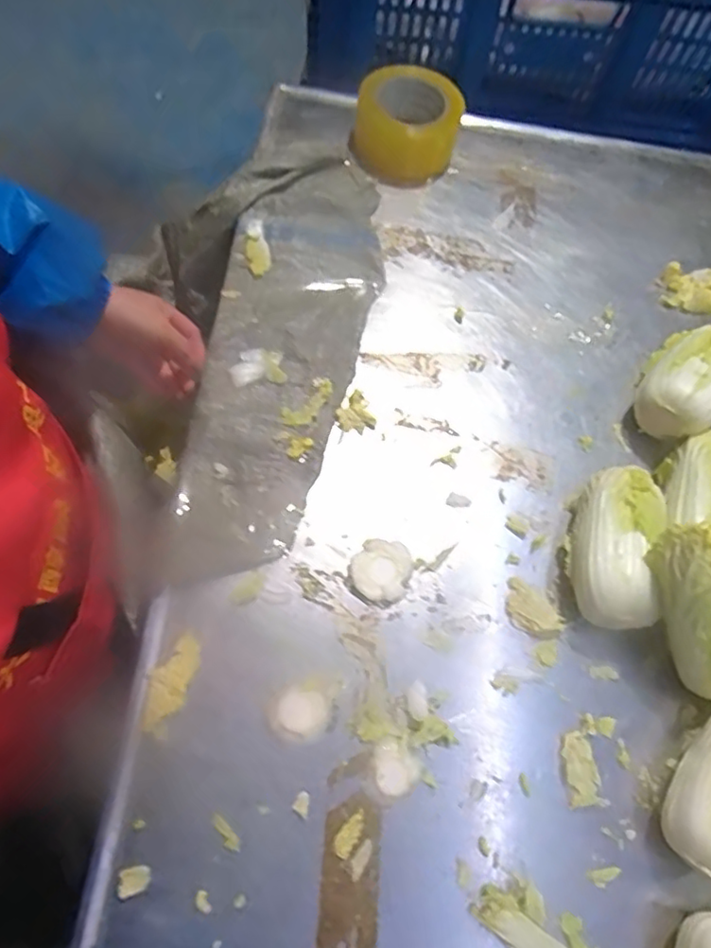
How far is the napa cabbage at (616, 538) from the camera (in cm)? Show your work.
Opposite edges: (621, 466), (610, 630)
Actual size ≈ 14.1 cm
Apparent size = sqrt((621 - 610)^2 + (630 - 466)^2) = 164 px
Focal length ≈ 610 px
Distance from the camera = focal length * actual size / apparent size = 610 * 14.1 / 164 = 52.4 cm
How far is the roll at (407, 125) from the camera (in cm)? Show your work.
Opposite edges: (407, 64), (407, 187)
Actual size ≈ 14.3 cm
Apparent size = 187 - 64 = 123 px
Distance from the camera = focal length * actual size / apparent size = 610 * 14.3 / 123 = 70.9 cm
